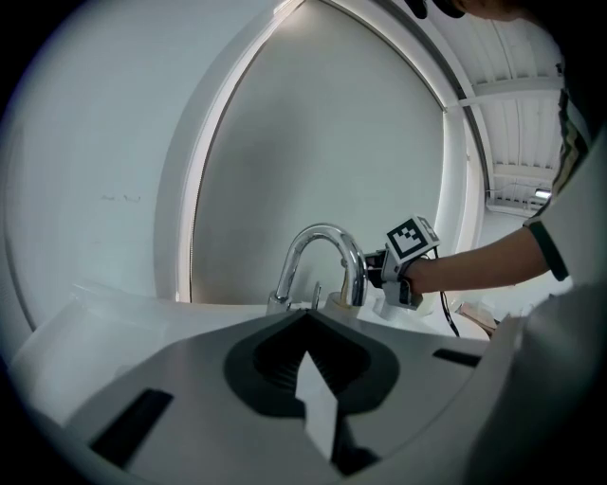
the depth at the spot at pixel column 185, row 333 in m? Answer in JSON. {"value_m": 0.207}
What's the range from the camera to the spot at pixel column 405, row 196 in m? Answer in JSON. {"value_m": 0.655}
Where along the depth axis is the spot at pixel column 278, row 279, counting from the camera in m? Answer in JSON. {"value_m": 0.476}
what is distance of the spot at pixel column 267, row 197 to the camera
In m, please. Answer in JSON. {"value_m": 0.404}
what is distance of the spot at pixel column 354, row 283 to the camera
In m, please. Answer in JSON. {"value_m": 0.139}
